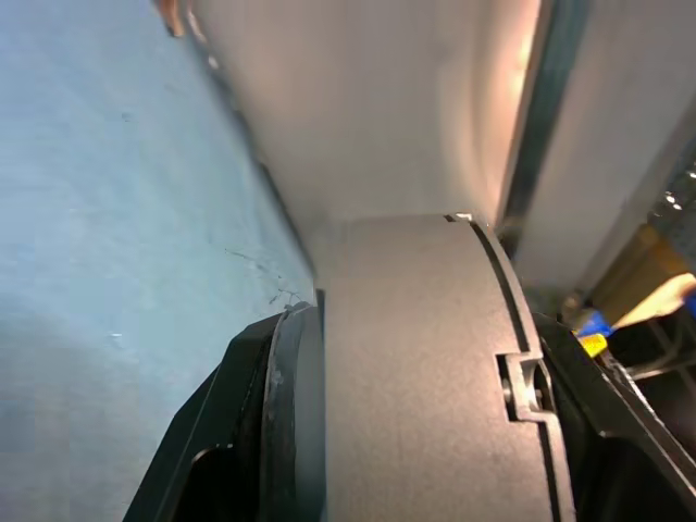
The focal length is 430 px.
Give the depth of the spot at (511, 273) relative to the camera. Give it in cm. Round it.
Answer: about 7 centimeters
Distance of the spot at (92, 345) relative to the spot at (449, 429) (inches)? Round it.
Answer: about 5 inches
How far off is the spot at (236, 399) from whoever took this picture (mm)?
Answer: about 67 millimeters
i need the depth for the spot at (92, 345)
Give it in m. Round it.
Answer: about 0.15 meters
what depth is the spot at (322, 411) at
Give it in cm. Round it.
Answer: about 7 centimeters
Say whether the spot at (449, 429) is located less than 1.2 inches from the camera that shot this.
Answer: nope
